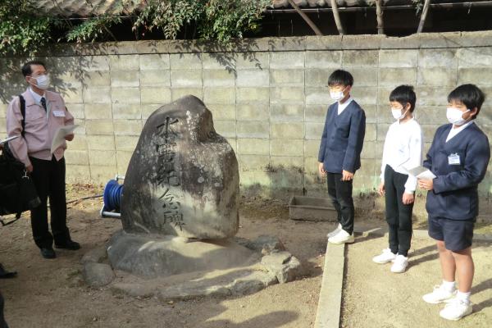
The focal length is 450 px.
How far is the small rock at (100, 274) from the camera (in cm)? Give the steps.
Edges: (83, 274), (114, 274)
True size ≈ 30.6 cm
Size in the image = 114 - 83 = 31 px
Distance = focal length × true size / size in the image = 450 × 30.6 / 31 = 444.2 cm
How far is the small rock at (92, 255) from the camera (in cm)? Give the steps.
Edges: (81, 258), (106, 256)
True size ≈ 26.9 cm
Size in the image = √((106 - 81)² + (258 - 256)²) = 25 px
Distance = focal length × true size / size in the image = 450 × 26.9 / 25 = 484.2 cm
